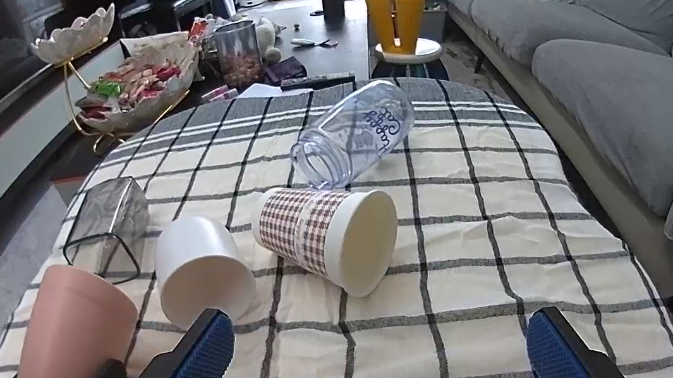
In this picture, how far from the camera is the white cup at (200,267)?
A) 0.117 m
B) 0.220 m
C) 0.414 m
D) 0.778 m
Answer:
B
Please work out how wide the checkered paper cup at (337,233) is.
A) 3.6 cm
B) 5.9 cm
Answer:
B
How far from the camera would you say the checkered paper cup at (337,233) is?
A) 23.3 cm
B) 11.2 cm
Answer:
A
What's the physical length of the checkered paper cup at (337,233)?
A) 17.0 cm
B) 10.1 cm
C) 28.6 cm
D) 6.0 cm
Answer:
B
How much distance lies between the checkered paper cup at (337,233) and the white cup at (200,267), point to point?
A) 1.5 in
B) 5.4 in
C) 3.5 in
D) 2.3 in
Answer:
C
